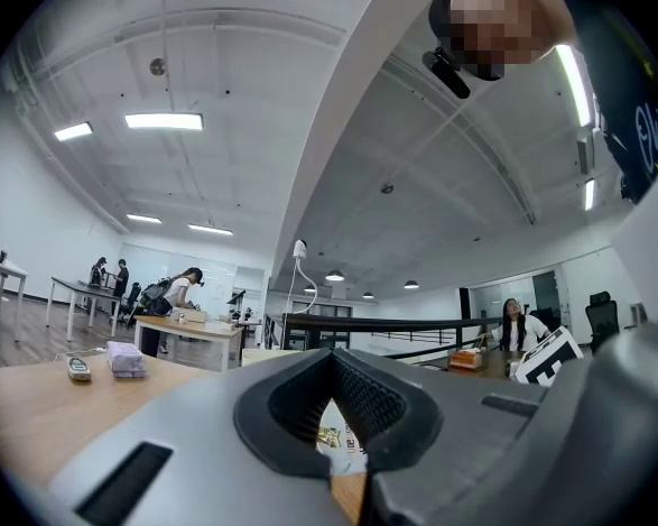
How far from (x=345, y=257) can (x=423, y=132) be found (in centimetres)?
457.7

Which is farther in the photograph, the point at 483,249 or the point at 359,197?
the point at 483,249

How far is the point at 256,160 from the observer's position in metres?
2.81

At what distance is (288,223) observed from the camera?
2166 mm

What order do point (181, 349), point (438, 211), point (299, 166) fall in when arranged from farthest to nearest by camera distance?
point (438, 211)
point (181, 349)
point (299, 166)

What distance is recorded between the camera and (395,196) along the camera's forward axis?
3.26 meters

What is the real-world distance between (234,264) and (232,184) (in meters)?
2.42

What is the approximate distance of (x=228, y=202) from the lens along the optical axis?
13.145 feet

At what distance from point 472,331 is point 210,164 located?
328.51 inches

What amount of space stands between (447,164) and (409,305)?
16.896ft

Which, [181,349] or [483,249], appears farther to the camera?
[483,249]

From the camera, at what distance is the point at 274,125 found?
2138mm

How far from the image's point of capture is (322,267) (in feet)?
23.06

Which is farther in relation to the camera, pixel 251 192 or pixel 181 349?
pixel 251 192

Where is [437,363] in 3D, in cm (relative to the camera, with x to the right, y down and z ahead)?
(67.0, 62.0, 83.7)

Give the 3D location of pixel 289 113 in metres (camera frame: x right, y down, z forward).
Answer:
(-0.570, -2.174, 1.966)

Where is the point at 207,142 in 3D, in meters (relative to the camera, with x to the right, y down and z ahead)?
(-2.194, -2.194, 2.306)

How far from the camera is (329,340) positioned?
24.699 feet

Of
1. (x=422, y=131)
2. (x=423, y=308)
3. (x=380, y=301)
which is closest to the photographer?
(x=422, y=131)

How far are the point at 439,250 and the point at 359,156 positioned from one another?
4.25m

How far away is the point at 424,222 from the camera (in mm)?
3892

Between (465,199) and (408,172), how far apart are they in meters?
1.57

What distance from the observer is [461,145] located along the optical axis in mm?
1926
